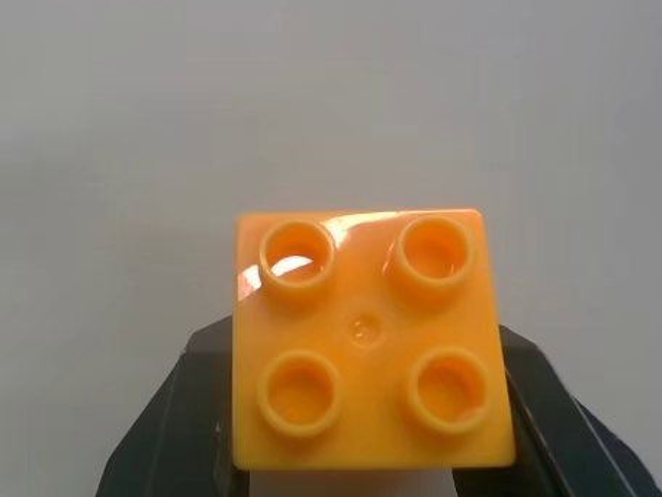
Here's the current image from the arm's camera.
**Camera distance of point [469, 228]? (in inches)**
3.1

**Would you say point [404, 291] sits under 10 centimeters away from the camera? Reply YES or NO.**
YES

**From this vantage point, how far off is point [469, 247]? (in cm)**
7.5

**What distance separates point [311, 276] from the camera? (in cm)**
7.5

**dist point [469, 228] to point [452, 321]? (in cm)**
1.3

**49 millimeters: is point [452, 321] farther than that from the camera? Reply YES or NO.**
YES

